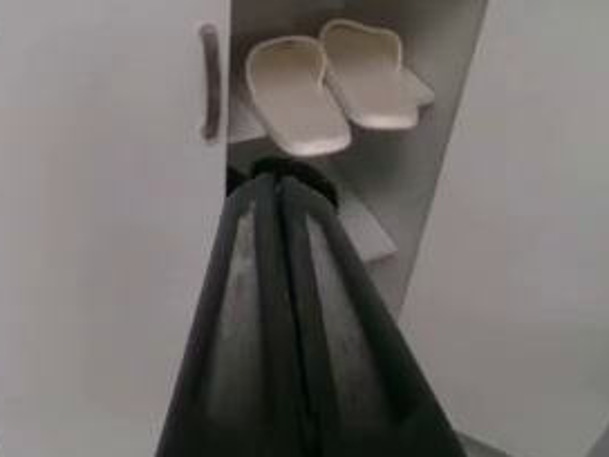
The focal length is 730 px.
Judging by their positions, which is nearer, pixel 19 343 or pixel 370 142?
pixel 19 343

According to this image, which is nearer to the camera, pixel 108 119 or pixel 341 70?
pixel 108 119

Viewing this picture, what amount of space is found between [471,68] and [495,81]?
2.6 cm

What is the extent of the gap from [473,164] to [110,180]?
1.272ft

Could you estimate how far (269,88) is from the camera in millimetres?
759

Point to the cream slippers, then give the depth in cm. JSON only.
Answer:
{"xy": [336, 77], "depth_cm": 78.8}

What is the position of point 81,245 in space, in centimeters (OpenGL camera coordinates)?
(-20.0, -1.4, -63.1)

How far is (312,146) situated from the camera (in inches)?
27.19

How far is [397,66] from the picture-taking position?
818mm

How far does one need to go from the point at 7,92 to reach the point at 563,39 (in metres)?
0.47

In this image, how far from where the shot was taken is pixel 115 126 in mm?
567

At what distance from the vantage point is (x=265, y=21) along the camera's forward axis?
3.067 ft

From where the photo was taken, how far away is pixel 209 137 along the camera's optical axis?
617 mm

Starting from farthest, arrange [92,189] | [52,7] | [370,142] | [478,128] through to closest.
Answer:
[370,142] → [478,128] → [92,189] → [52,7]

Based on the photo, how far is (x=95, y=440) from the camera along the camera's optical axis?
0.84 metres

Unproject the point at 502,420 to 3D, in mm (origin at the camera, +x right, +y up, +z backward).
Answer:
(260, -256, -1016)

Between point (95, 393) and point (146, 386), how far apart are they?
0.203 feet

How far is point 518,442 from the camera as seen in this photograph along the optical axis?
1031mm
